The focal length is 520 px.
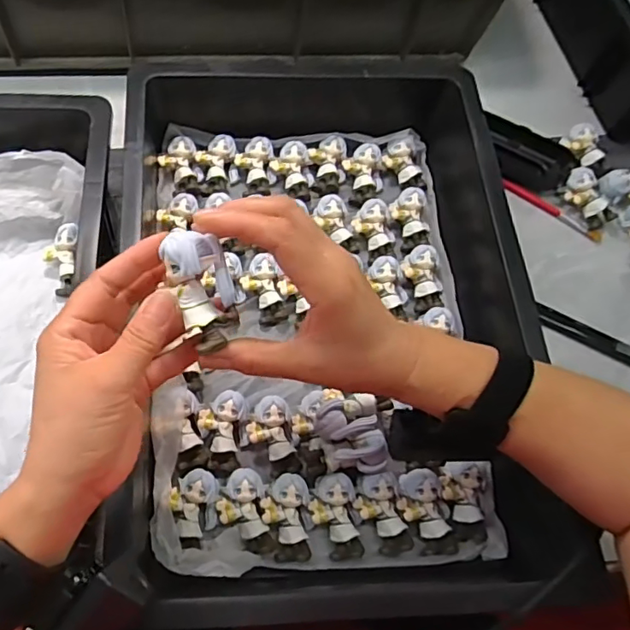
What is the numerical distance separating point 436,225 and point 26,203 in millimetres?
368

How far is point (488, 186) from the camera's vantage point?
0.456 m

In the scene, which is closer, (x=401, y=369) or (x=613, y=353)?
(x=401, y=369)

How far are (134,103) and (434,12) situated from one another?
0.317m

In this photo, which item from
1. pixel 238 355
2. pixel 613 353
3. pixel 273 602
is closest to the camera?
pixel 238 355

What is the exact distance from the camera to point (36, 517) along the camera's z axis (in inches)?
8.44

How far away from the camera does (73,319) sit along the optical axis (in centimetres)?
24.2

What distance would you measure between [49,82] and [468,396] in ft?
1.721

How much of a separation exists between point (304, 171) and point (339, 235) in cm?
8.3

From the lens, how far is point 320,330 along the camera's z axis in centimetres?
27.2

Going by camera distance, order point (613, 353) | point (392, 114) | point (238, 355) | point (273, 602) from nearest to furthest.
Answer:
point (238, 355)
point (273, 602)
point (613, 353)
point (392, 114)

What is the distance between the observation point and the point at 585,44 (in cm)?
59.4

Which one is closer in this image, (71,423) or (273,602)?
(71,423)

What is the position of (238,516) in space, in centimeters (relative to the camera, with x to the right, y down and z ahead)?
(-5.8, 14.8, 36.8)

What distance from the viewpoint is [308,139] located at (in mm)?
531

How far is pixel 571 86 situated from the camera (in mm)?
612

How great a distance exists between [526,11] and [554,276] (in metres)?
0.318

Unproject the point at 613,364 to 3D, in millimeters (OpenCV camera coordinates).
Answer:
(245, 45, 484)

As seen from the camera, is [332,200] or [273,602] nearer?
[273,602]

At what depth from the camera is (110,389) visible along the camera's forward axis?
0.749ft

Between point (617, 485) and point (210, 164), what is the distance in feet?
1.320

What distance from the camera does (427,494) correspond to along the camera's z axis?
1.305 feet

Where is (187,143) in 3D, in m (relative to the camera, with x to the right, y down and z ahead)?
(-0.125, -0.160, 0.496)
